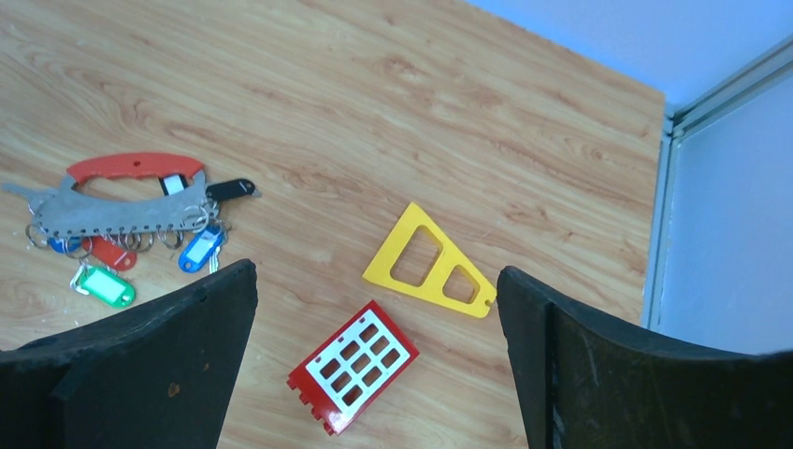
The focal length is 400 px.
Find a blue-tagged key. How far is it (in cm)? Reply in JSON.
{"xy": [201, 248], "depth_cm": 37.1}
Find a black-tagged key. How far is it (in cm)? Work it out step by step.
Location: (231, 189)
Opposite edges: (207, 195), (255, 185)
Size in pixels = √((255 − 207)² + (195 − 185)²) = 49 px
Physical size ≈ 4.5 cm
Depth = focal length × physical size / size in pixels = 400 × 4.5 / 49 = 36.7 cm
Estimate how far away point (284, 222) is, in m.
0.402
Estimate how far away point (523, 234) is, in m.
0.451
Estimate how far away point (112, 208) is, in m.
0.360
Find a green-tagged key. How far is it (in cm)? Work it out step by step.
Location: (106, 286)
Opposite edges: (78, 273), (134, 298)
Size in pixels = √((134 − 78)² + (298 − 273)²) = 61 px
Physical size ≈ 5.4 cm
Depth = focal length × physical size / size in pixels = 400 × 5.4 / 61 = 35.4 cm
